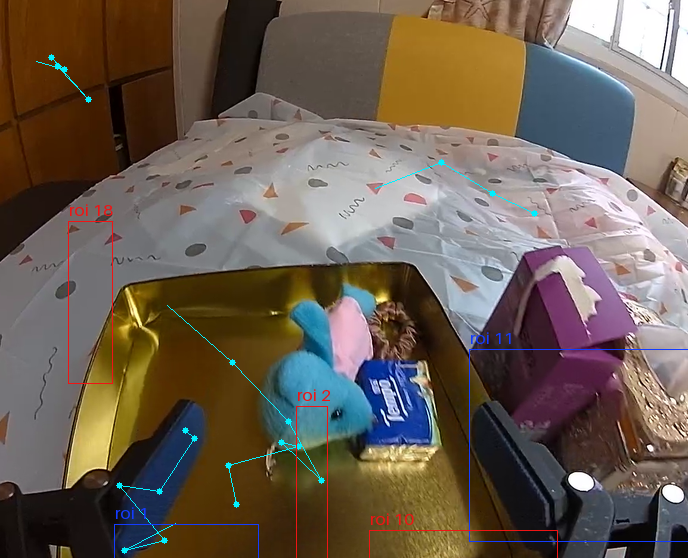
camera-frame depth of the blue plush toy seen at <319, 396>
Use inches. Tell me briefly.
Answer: It's 7.7 inches away.
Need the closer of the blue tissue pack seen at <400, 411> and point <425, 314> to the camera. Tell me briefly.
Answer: The blue tissue pack seen at <400, 411> is closer.
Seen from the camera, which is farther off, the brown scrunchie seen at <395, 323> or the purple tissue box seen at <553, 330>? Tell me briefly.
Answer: Farther: the brown scrunchie
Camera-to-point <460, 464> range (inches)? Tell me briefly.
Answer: That's 9.1 inches.
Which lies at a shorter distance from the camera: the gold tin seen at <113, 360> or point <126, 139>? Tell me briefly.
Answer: The gold tin seen at <113, 360> is in front.
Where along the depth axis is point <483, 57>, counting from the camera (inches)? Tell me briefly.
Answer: Roughly 31.5 inches.
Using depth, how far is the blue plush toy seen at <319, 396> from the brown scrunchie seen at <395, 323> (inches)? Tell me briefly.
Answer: It's about 5.8 inches.
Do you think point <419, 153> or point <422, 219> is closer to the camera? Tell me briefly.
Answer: Going with point <422, 219>.
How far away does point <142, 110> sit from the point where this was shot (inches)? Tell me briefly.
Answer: Roughly 42.9 inches.
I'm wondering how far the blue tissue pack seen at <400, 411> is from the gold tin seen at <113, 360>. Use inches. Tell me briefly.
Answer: About 9.0 inches apart.
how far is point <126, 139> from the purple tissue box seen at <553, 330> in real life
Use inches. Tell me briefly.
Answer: Best guess: 53.1 inches.
